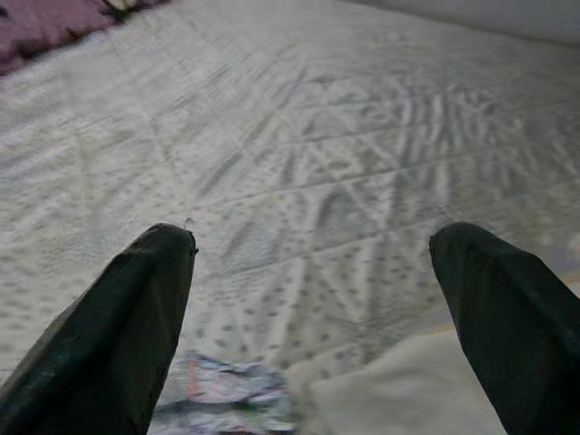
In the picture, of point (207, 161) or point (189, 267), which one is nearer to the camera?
point (189, 267)

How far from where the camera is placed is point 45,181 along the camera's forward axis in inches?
16.33

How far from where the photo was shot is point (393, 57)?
2.684 ft

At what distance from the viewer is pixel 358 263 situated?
0.373 m

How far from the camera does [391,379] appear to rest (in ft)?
0.765

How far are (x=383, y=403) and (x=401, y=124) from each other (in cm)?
46.6

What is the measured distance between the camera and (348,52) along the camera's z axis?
0.808 metres

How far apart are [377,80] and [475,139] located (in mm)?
226

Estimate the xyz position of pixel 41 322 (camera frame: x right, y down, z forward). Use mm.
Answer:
(-197, 85, 295)

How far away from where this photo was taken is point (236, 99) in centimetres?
59.9

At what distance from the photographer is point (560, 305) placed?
0.205 feet

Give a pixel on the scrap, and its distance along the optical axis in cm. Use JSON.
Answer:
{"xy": [227, 402], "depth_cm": 24.1}

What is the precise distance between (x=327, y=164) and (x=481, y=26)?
35.23 inches

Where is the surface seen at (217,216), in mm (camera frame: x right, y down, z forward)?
(-78, 1, 401)

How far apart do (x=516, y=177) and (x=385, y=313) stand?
1.097 feet

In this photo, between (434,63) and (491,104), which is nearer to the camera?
(491,104)

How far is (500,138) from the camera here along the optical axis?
1.975ft

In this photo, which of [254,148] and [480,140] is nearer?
[254,148]
